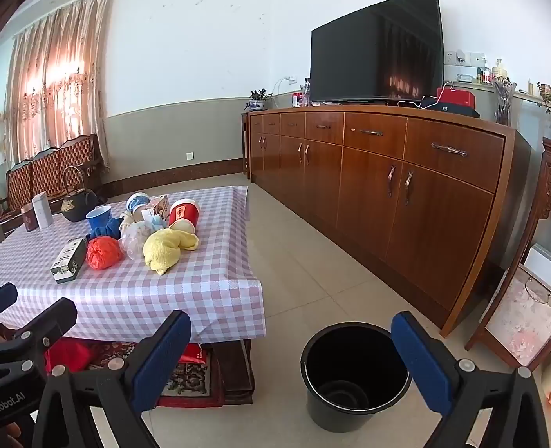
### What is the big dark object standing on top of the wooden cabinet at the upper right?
It is a flat-screen television.

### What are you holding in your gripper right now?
Nothing

### Next, the distance between the spot at column 101, row 195 and the spot at column 333, row 67. Give it in metres. Digits only.
2.684

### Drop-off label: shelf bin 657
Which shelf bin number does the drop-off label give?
Bin 657

### The bucket @ column 352, row 376 or the spot at column 101, row 195, farther from camera?
spot at column 101, row 195

### how far between the spot at column 421, row 182 and the bucket @ column 352, row 376
Give it in metres. Digits only.
0.684

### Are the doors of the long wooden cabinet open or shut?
Shut

